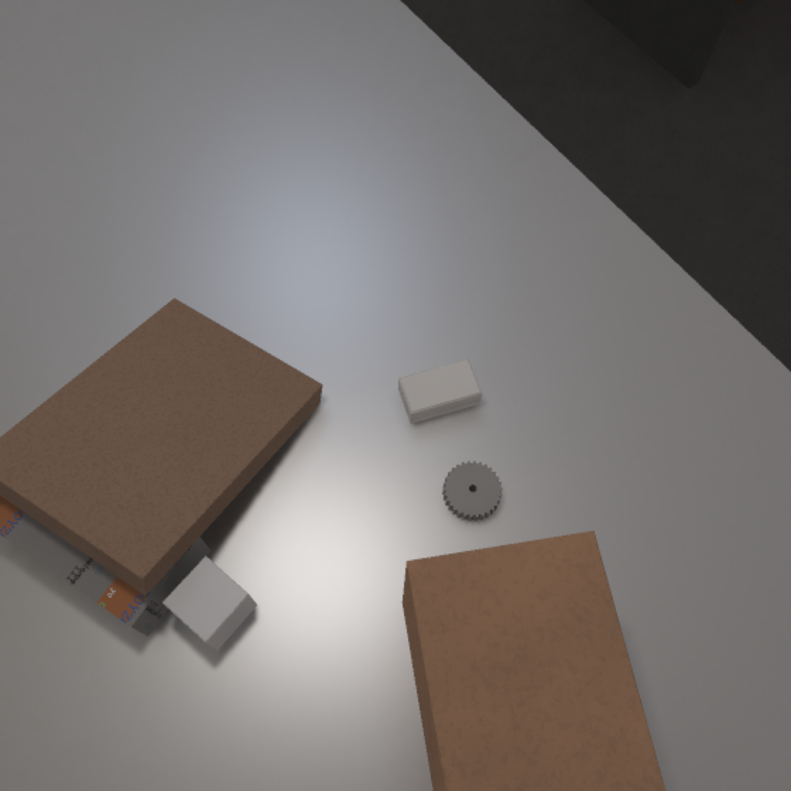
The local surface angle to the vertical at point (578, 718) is 90°.
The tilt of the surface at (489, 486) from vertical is 90°.
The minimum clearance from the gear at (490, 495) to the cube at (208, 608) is 14.5 cm.
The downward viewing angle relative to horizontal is 65°.
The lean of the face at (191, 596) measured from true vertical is 90°.
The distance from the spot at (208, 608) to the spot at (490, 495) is 20.3 cm.
